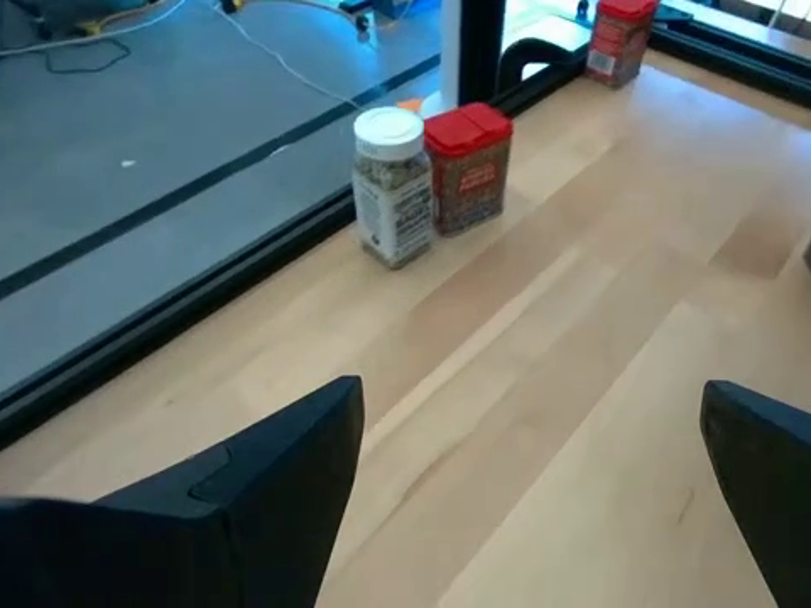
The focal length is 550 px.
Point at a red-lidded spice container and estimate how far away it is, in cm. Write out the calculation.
Location: (470, 132)
Edge pixels: (466, 107), (479, 222)
Size in pixels = sqrt((479 - 466)^2 + (222 - 107)^2) = 116 px
Real size ≈ 8.8 cm
Depth = focal length * real size / size in pixels = 550 * 8.8 / 116 = 41.7 cm
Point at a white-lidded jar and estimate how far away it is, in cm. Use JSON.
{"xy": [391, 168], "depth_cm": 35.2}
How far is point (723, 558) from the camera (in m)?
0.29
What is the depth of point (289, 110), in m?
2.12
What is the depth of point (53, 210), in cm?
169.8
